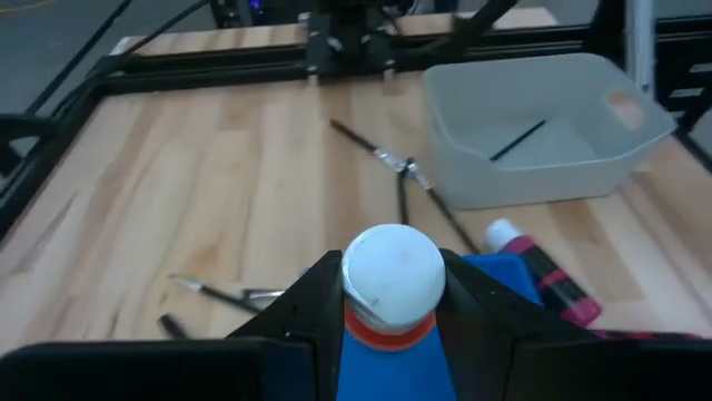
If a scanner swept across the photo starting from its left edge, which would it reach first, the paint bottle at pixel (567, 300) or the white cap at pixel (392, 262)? the white cap
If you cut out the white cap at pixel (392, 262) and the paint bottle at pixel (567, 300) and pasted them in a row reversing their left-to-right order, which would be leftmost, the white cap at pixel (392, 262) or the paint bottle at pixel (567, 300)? the paint bottle
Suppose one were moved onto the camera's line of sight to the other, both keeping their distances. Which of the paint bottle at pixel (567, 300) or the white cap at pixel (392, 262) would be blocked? the paint bottle
